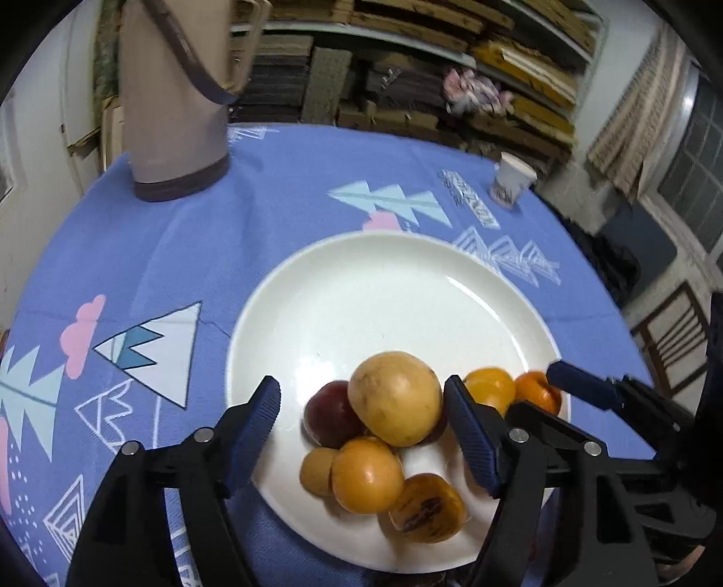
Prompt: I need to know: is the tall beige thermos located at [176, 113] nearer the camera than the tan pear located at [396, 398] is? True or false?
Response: false

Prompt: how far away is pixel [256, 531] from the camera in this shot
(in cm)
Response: 11.7

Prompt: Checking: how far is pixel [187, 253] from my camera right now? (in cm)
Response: 23.1

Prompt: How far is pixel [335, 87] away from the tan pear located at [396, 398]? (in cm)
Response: 134.1

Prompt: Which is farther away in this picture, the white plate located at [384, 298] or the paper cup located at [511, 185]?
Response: paper cup

